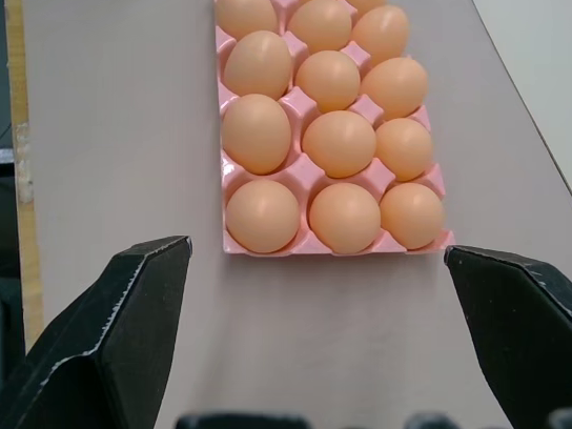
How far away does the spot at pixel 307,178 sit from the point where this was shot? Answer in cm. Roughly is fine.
roughly 23 cm
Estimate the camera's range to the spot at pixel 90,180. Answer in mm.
roughly 239 mm
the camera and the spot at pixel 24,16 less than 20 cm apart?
no
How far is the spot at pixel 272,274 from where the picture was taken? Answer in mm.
roughly 239 mm
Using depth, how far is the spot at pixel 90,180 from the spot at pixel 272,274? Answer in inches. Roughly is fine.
roughly 5 in
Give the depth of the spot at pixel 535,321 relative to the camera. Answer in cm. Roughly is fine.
roughly 7 cm
